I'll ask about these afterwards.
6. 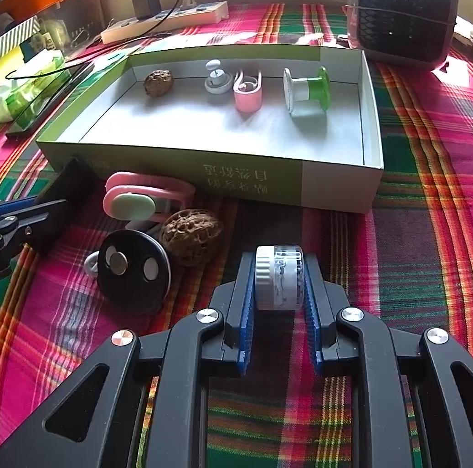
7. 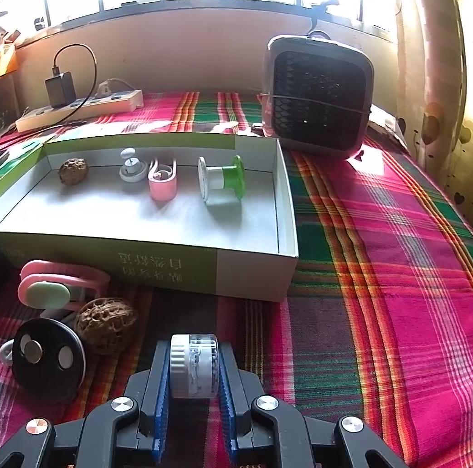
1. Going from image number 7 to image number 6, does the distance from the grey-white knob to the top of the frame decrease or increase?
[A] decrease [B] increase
A
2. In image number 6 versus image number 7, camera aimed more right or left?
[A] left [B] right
A
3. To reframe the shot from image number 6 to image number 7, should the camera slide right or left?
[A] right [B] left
A
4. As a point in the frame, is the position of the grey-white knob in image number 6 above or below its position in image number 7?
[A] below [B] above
B
